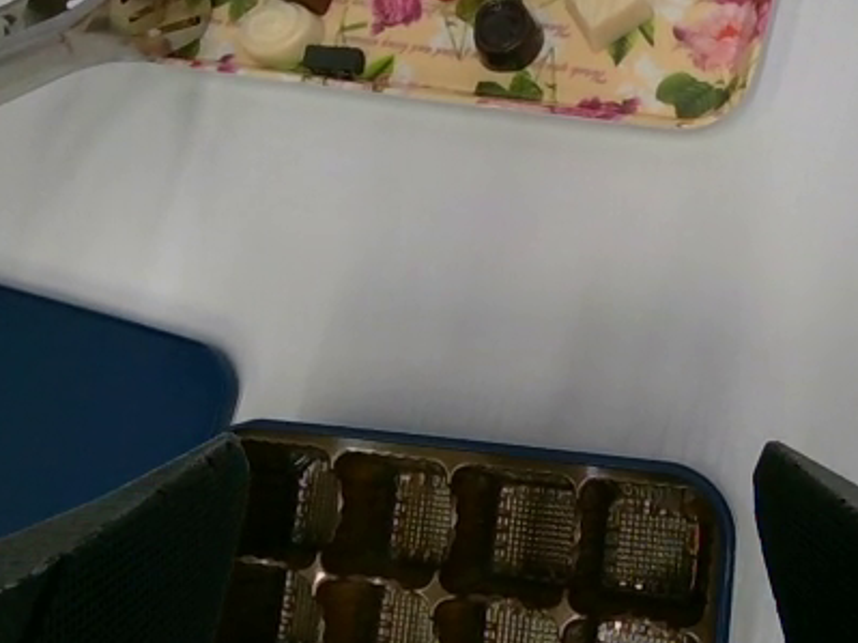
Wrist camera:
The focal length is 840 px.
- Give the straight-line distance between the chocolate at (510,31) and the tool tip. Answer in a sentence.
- It measures 23.6 cm.
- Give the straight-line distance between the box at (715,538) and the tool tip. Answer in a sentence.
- It measures 12.1 cm.
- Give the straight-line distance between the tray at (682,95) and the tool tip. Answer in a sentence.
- It measures 22.3 cm.
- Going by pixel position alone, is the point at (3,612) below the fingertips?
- Yes.
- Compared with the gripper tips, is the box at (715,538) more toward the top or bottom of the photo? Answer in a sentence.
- The box at (715,538) is closer to the bottom edge than the gripper tips.
